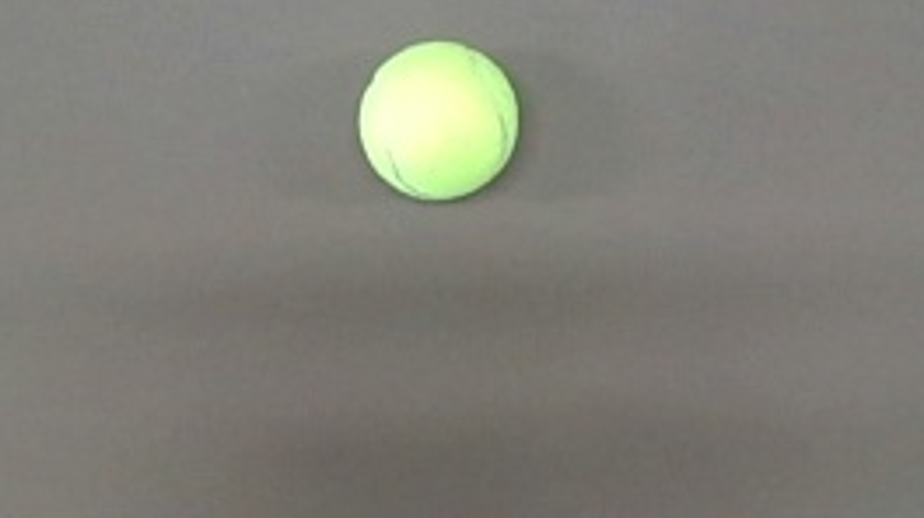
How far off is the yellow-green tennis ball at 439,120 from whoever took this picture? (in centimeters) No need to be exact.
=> The distance from the camera to the yellow-green tennis ball at 439,120 comes out to 55 cm.
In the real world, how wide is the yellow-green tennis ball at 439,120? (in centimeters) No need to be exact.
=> The yellow-green tennis ball at 439,120 is roughly 7 cm across.
